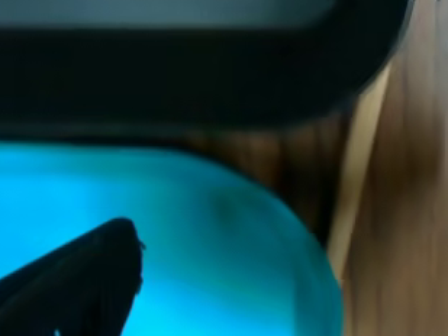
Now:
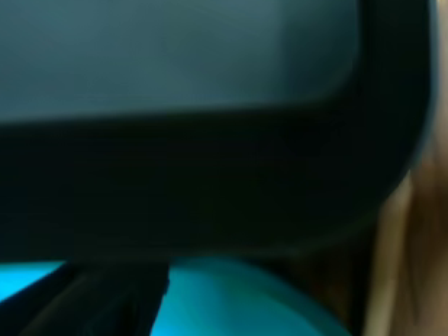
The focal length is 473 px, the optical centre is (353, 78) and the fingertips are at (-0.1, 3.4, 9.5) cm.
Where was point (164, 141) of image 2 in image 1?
[158, 51]
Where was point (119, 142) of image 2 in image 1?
[115, 50]
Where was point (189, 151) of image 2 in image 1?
[181, 60]
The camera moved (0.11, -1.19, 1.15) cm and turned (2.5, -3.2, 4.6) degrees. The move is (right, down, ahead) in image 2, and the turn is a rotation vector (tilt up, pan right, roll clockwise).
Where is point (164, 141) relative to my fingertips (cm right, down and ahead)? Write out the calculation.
Match in image 1: (158, 51)
Lens distortion: small
Without the rotation = (158, 51) rotated by (-2.5, 3.2, -4.6) degrees = (188, 86)
Parallax in y = 86 - 141 = -55 px
Pixels from centre = 86 - 78 = 8 px
Depth = (focal length * move down - pixels from centre * move ahead) / parallax = (473 * (-1.19) - 8 * 1.15) / (-55) = (-562.87 - 9.2) / (-55) = -572.07 / (-55) = 10.4 cm
Right of the camera = (x - centre x) * depth / focal length = (164 - 353) * 10.4 / 473 = -4.2 cm
Down from the camera = (y - centre y) * depth / focal length = (141 - 78) * 10.4 / 473 = 1.4 cm
Offset = (right, down, depth) - fingertips = (-4.2, 1.4, 10.4) - (-0.1, 3.4, 9.5) = (-4.1, -2.0, 0.9) cm
Between the fingers? no
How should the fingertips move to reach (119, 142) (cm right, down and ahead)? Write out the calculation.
Match in image 1: (115, 50)
Lens distortion: small
Without the rotation = (115, 50) rotated by (-2.5, 3.2, -4.6) degrees = (147, 89)
Parallax in y = 89 - 142 = -53 px
Pixels from centre = 89 - 78 = 11 px
Depth = (focal length * move down - pixels from centre * move ahead) / parallax = (473 * (-1.19) - 11 * 1.15) / (-53) = (-562.87 - 12.65) / (-53) = -575.52 / (-53) = 10.9 cm
Right of the camera = (x - centre x) * depth / focal length = (119 - 353) * 10.9 / 473 = -5.4 cm
Down from the camera = (y - centre y) * depth / focal length = (142 - 78) * 10.9 / 473 = 1.5 cm
Offset = (right, down, depth) - fingertips = (-5.4, 1.5, 10.9) - (-0.1, 3.4, 9.5) = (-5.3, -1.9, 1.4) cm
Between the fingers? no
